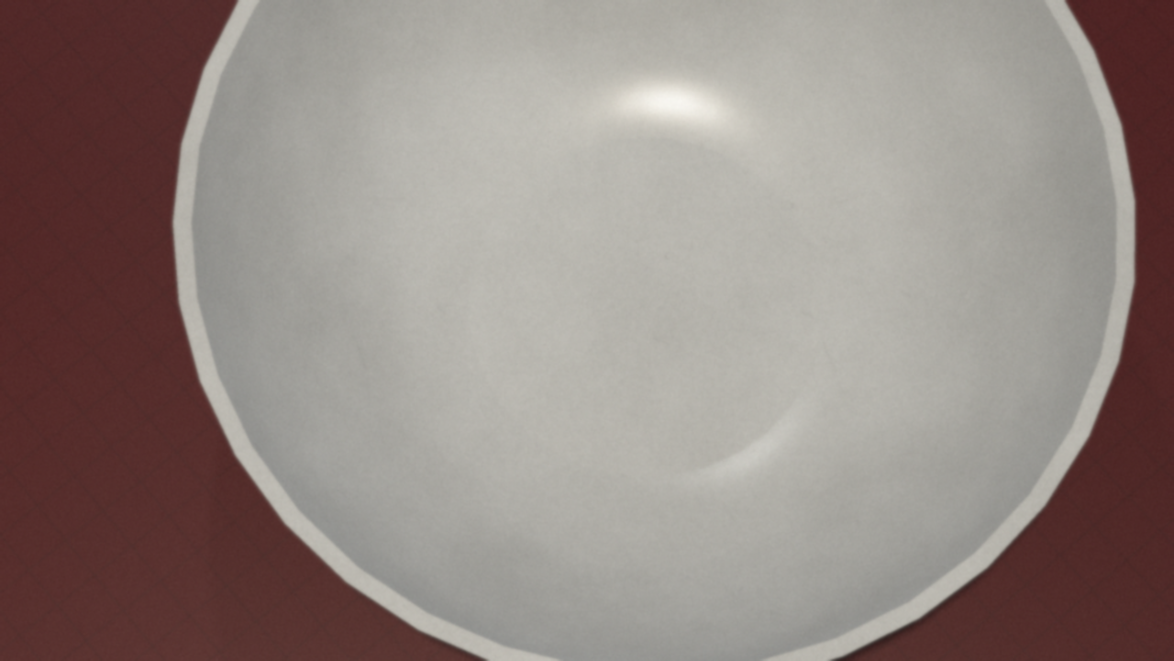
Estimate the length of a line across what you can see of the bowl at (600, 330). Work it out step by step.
Real size ≈ 15.4 cm
Endpoints: (187, 330), (1124, 330)
Size in the image = 1124 − 187 = 937 px
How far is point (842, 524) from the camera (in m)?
0.52
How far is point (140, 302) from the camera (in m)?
0.54
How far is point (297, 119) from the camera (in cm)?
52.0
